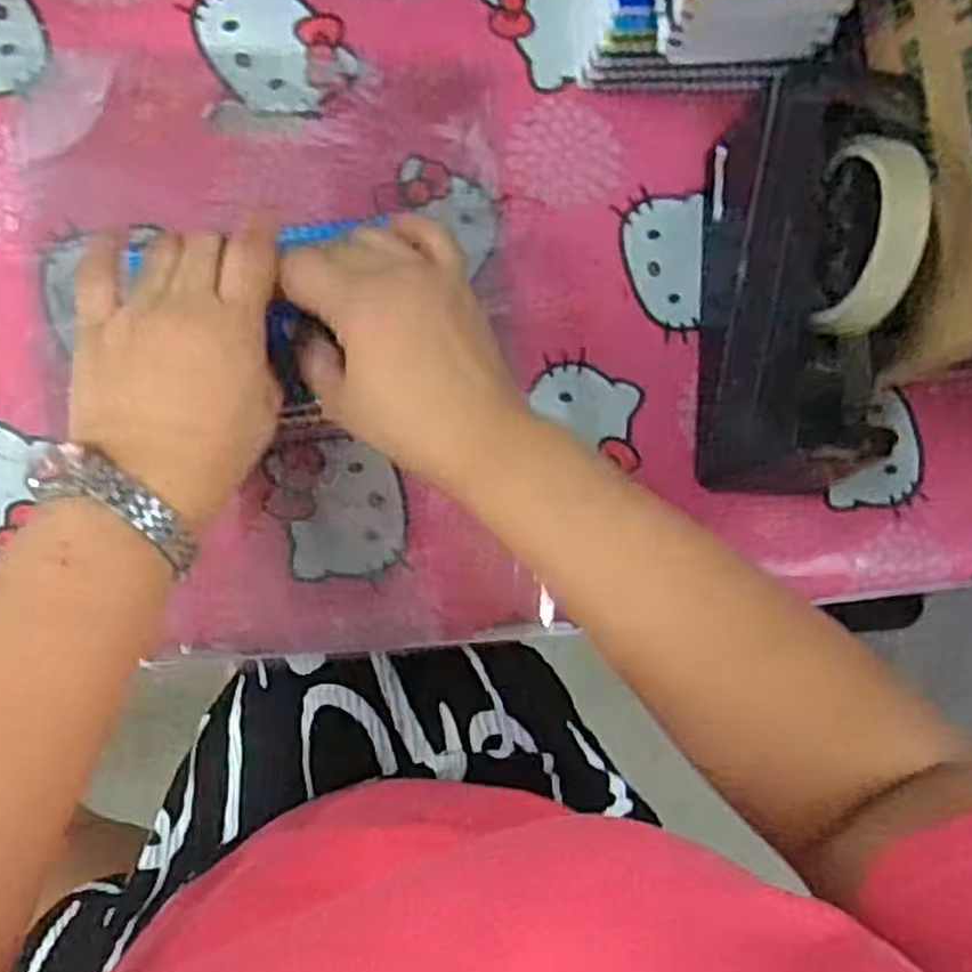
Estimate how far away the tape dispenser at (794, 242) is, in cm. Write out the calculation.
Edges: (824, 57), (804, 496)
Actual size ~ 23.2 cm
Size in the image = sqrt((824 - 804)**2 + (496 - 57)**2) = 439 px
Focal length ~ 880 px
Distance from the camera = focal length * actual size / size in the image = 880 * 23.2 / 439 = 46.5 cm
